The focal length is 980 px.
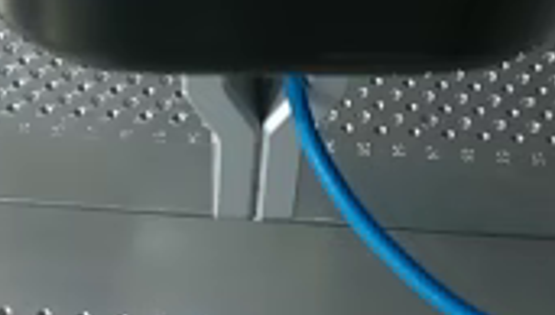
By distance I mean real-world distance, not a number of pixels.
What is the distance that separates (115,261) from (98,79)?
136 mm

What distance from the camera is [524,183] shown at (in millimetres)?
577

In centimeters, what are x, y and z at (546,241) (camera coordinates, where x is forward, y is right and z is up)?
(55.2, 14.5, -4.6)

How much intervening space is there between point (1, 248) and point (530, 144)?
311mm

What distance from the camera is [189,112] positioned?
0.588 meters

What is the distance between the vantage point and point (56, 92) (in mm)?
588

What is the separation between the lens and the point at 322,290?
517 millimetres

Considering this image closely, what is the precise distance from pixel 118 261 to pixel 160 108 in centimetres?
11.2

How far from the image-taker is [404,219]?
0.552 m

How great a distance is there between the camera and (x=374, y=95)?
0.610 meters

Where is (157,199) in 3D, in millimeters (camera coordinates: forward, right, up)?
(544, -67, -24)

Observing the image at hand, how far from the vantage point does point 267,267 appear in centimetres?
52.2

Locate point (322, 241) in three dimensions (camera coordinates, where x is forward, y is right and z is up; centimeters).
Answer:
(53.7, 2.4, -4.6)

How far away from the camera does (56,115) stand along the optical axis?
576 mm

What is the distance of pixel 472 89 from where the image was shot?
2.042 feet

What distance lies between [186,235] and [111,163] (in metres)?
0.065
